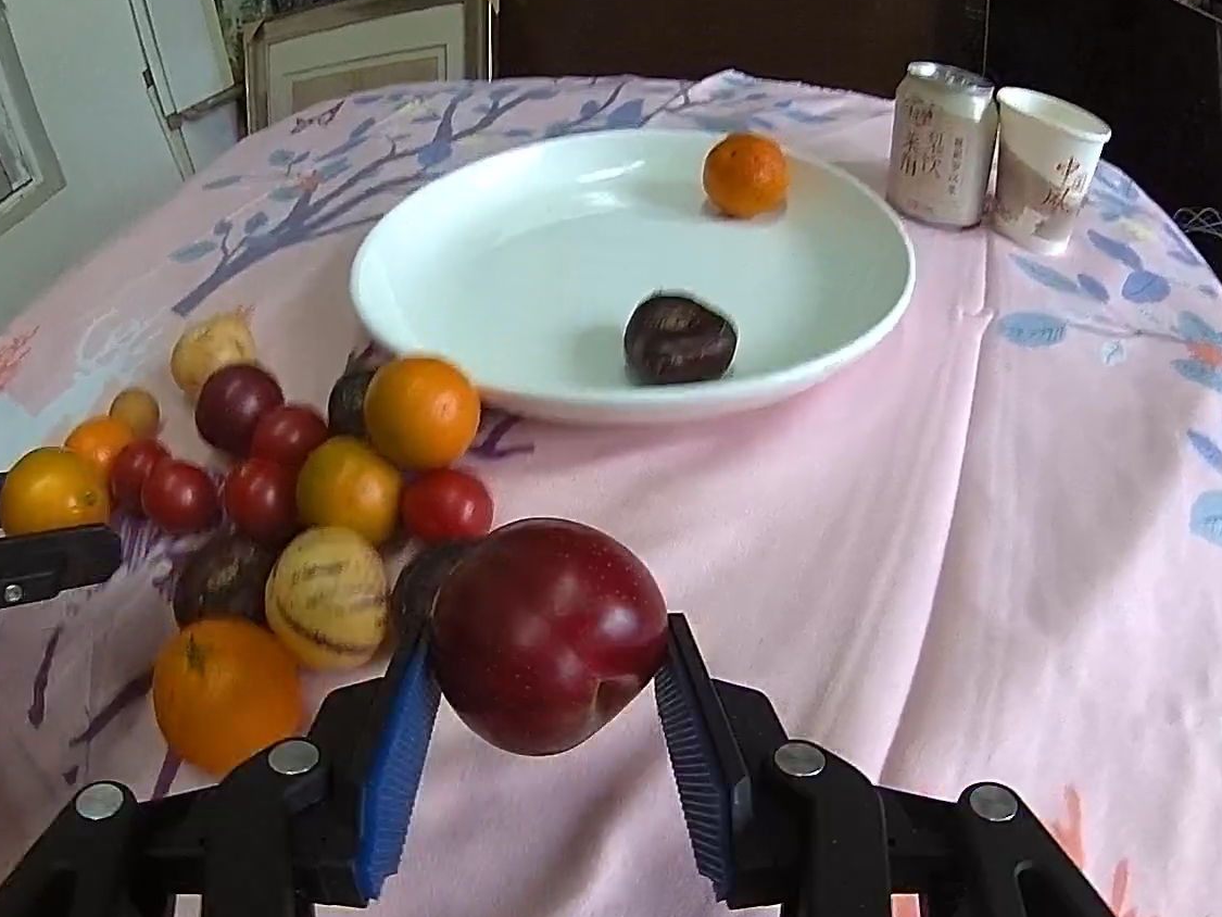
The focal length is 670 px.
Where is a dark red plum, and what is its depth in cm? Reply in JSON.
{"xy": [552, 637], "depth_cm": 9.6}
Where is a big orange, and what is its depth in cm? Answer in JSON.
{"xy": [421, 411], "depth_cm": 19.4}
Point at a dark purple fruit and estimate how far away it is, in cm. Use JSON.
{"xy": [679, 340], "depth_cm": 23.2}
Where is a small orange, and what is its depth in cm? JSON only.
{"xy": [747, 174], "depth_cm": 31.0}
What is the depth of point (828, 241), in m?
0.301
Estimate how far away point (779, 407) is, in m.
0.240
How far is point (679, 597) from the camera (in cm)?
19.4
